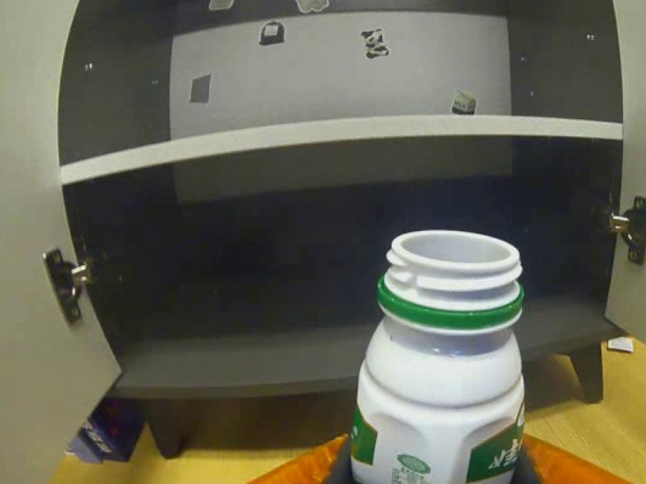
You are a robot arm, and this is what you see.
Prompt: Which of the spot at pixel (191, 299) and the spot at pixel (590, 161) is the camera farther from?
A: the spot at pixel (590, 161) B: the spot at pixel (191, 299)
Response: B

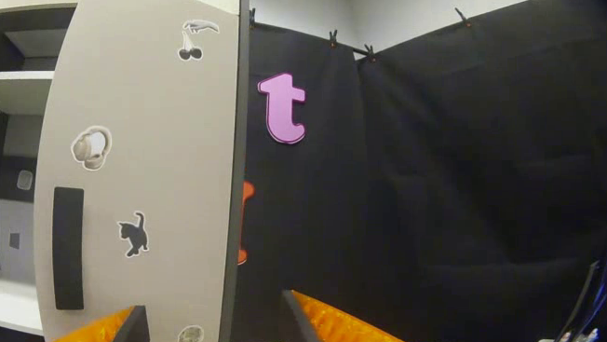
Prompt: Which of the spot at pixel (339, 174) and the spot at pixel (343, 34) is the camera farther from?
A: the spot at pixel (339, 174) B: the spot at pixel (343, 34)
Response: B

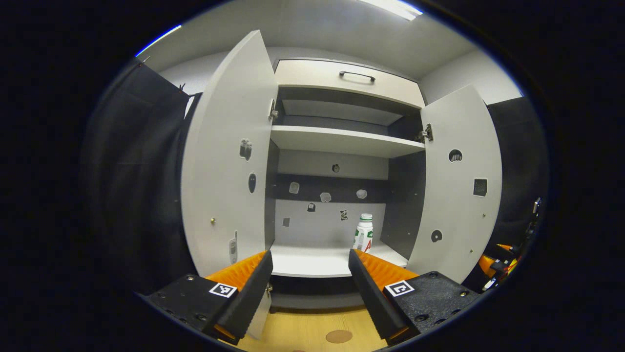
Prompt: Which of the spot at pixel (328, 172) and the spot at pixel (298, 95) is the camera farther from?
A: the spot at pixel (328, 172) B: the spot at pixel (298, 95)
Response: A

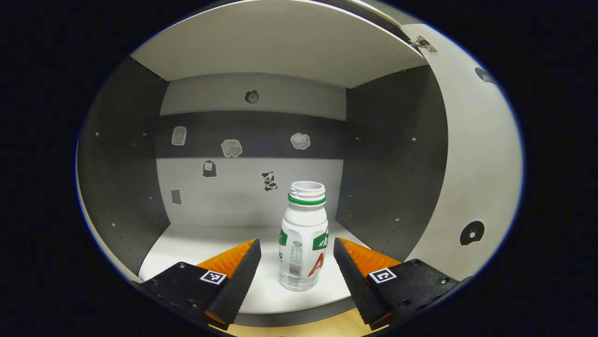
Prompt: Which of the white bottle at pixel (302, 238) and the spot at pixel (269, 172) is the camera farther from?
A: the spot at pixel (269, 172) B: the white bottle at pixel (302, 238)
Response: A

